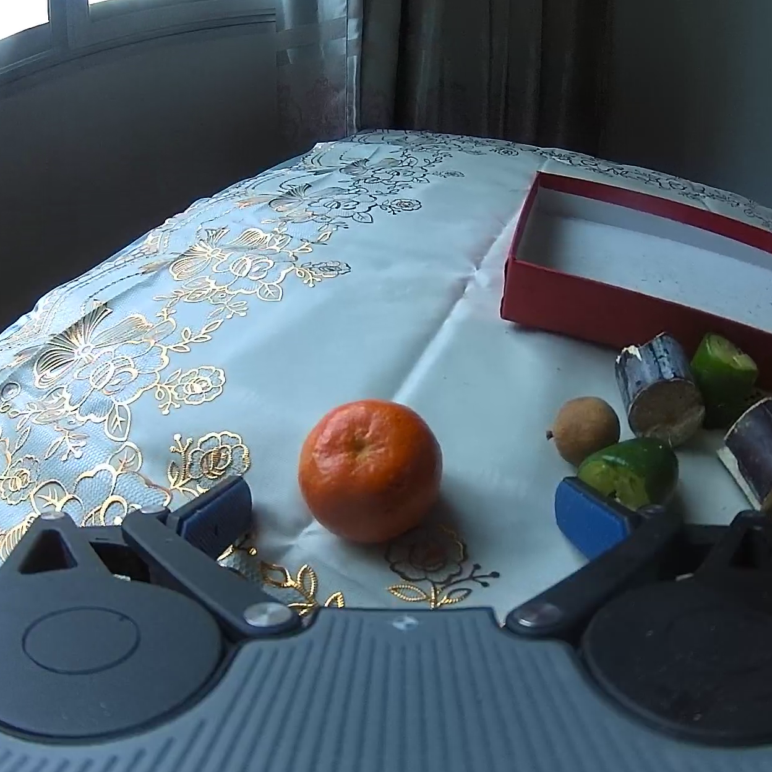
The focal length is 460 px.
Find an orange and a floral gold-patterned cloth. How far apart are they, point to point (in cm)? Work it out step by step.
Orange: pixel (370, 459), depth ≈ 13.0 cm
Floral gold-patterned cloth: pixel (339, 275), depth ≈ 27.3 cm
Difference across the image ≈ 8.8 cm
Depth difference = 27.3 - 13.0 = 14.3 cm
Straight-line distance = √(difference across the image² + depth difference²) = √(8.8² + 14.3²) = 16.8 cm
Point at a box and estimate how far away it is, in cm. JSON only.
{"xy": [614, 267], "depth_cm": 28.1}
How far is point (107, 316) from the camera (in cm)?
23.9
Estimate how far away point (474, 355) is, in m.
0.215
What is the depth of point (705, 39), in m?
0.755
